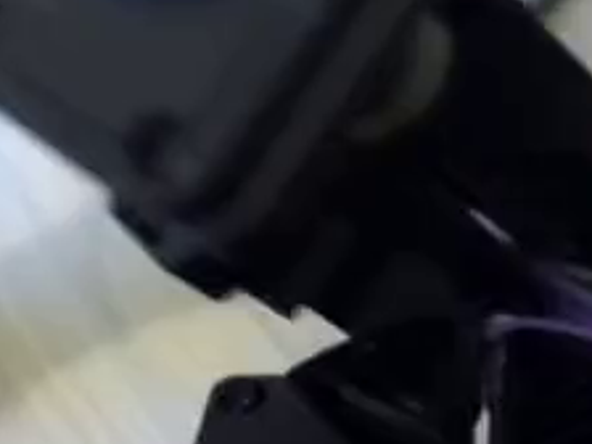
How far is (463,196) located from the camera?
9.22 inches

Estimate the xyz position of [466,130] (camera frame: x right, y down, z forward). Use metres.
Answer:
(0.039, -0.021, 0.220)

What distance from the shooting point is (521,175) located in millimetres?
235

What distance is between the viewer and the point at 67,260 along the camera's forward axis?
413mm

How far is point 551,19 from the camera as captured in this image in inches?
14.20

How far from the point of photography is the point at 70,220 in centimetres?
41.6

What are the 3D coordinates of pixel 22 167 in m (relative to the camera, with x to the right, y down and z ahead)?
(-0.111, -0.022, 0.429)

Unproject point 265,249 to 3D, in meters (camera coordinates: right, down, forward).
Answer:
(-0.005, 0.006, 0.194)

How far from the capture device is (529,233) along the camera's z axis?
0.249 m

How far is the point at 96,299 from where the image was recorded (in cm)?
40.5

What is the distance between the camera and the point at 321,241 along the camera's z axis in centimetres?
20.3

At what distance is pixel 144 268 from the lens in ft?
1.314
